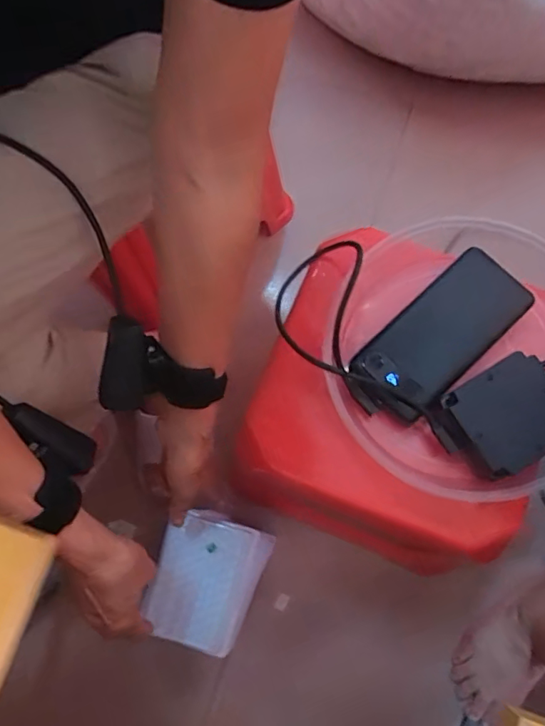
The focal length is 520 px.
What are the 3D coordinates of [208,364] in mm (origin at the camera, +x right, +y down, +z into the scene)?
(-49, 2, 403)

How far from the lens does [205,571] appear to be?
0.528 meters

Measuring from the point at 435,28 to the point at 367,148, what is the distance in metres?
0.178

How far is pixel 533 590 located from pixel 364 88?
2.415 ft

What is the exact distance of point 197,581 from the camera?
525mm

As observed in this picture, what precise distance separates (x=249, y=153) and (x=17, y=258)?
18.3 cm

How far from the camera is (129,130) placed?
0.368 meters

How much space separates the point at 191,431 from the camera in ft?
1.413

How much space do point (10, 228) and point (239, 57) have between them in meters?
0.203

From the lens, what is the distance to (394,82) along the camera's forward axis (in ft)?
2.681

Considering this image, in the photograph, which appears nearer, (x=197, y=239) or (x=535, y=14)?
(x=197, y=239)

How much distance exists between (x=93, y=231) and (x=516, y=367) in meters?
0.330

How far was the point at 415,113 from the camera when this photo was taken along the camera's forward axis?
2.711 feet

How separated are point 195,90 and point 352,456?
294 mm

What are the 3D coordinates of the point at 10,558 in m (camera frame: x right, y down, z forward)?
(-0.101, 0.075, 0.199)

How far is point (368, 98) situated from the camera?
0.812 meters

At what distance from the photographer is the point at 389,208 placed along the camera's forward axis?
2.715ft

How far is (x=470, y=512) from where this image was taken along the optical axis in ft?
1.334

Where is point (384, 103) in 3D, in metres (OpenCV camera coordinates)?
(0.170, -0.391, 0.819)

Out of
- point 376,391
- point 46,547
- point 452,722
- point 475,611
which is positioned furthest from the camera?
point 475,611

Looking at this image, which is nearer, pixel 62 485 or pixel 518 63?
pixel 62 485

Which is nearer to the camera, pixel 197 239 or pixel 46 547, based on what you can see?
pixel 46 547

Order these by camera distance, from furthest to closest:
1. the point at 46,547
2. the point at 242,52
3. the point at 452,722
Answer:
the point at 452,722 > the point at 242,52 > the point at 46,547
